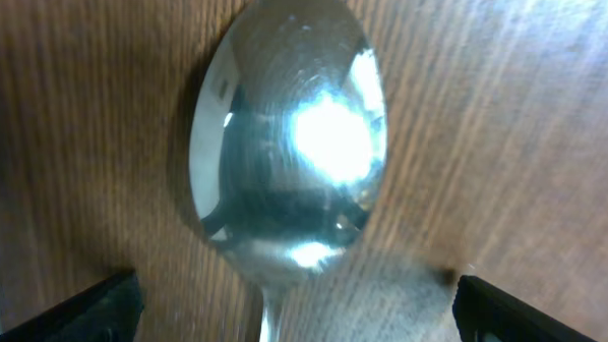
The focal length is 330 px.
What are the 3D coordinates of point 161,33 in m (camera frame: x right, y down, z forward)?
(-0.031, -0.029, 0.069)

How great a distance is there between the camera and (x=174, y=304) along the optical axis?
10.1 centimetres

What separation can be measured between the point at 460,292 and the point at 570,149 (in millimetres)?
47

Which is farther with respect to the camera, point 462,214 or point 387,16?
point 462,214

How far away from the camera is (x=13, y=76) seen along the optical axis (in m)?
0.072

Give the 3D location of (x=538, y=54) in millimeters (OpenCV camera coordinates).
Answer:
(52, -26, 74)

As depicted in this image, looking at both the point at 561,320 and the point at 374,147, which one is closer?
the point at 374,147

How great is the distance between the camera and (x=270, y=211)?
0.080m

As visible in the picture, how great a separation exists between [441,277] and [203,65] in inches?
3.48

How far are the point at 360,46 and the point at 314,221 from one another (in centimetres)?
4.2

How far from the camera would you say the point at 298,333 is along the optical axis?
107 millimetres

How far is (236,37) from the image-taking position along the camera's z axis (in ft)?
0.222

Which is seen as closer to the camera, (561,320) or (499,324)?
(499,324)

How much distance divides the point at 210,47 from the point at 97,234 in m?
0.061

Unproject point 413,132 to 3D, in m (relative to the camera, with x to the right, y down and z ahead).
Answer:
(0.026, -0.009, 0.080)

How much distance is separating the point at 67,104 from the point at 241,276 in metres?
0.063

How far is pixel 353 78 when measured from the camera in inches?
2.82

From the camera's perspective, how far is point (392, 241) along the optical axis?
0.094m

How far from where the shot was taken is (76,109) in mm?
75

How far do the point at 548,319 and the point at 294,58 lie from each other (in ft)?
0.245

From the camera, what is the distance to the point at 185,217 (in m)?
0.088
